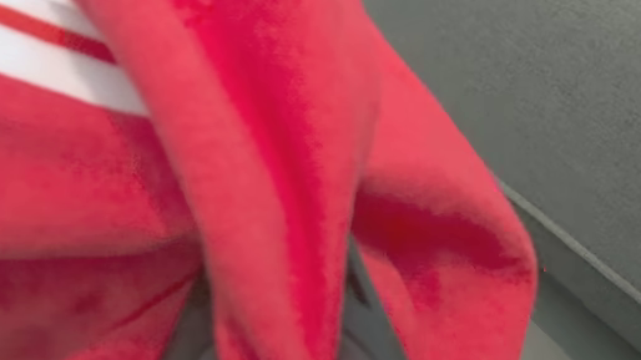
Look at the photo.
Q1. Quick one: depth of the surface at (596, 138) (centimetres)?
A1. 42.6 centimeters.

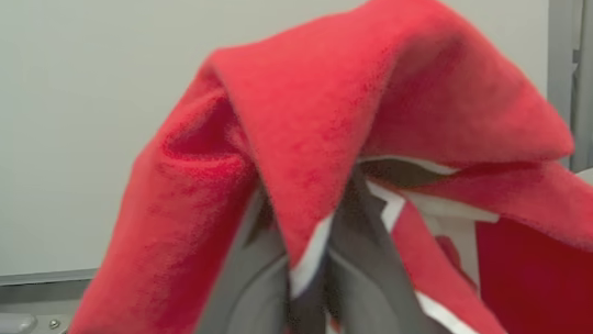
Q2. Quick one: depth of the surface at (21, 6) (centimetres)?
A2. 70.1 centimeters.

